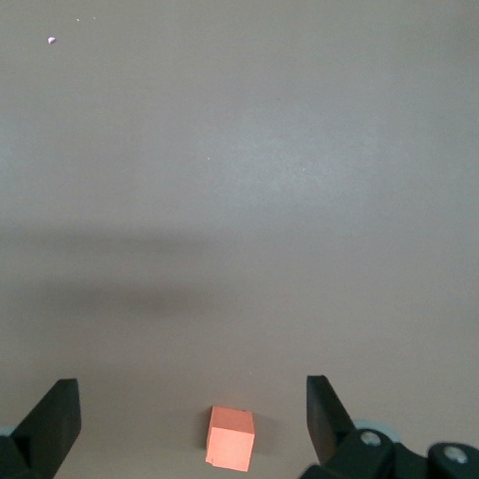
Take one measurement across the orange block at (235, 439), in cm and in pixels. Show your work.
True size ≈ 6.4 cm
Endpoints: (208, 435), (253, 442)
Size in the image = √((253 - 208)² + (442 - 435)²) = 46 px
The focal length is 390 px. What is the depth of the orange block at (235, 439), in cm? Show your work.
Distance from the camera = focal length · true size / size in the image = 390 · 6.4 / 46 = 54.3 cm
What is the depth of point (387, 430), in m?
0.601
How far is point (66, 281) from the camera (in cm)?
57.0
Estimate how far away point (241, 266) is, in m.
0.568
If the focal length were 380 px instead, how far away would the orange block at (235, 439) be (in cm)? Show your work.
Distance from the camera = focal length · true size / size in the image = 380 · 6.4 / 46 = 52.9 cm
